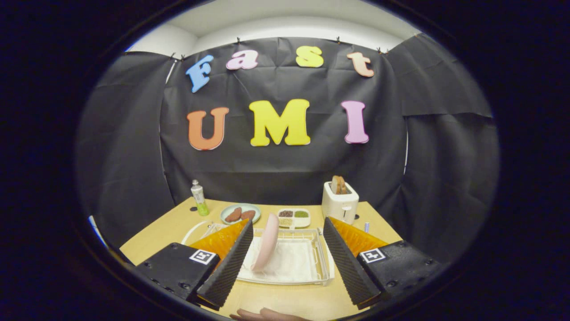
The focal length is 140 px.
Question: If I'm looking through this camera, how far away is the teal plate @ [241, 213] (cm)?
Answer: Approximately 63.9 centimeters

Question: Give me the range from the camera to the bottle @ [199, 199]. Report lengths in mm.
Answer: Approximately 571 millimeters

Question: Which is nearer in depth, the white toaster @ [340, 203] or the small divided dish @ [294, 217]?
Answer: The white toaster

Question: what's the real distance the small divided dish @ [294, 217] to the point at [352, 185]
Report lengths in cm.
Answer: Approximately 46.5 centimeters

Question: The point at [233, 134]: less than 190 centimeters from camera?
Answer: Yes

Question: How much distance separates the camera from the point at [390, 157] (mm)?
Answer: Approximately 812 millimeters

